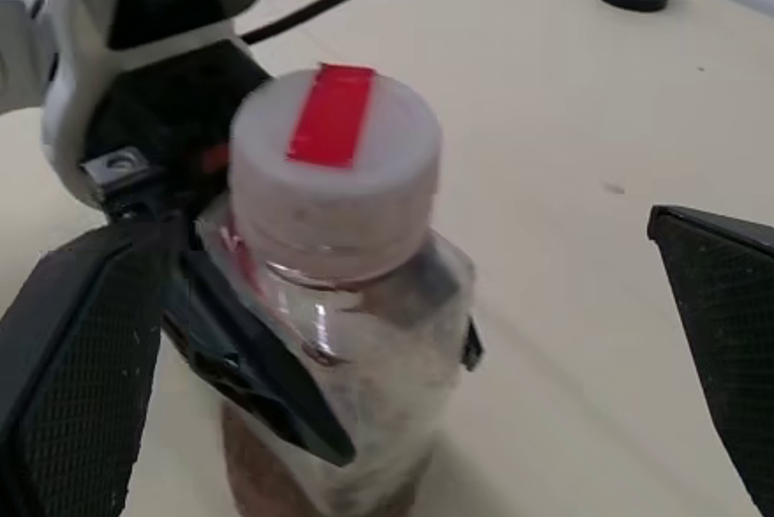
> Relative to where the red label strip is in the frame, is the white cap located at [351, 223] up or down?
down
> In the displayed image, does the bottle lie down or up relative to the red label strip?
down
> Is the red label strip too wide for a 2.7 cm grip?
no
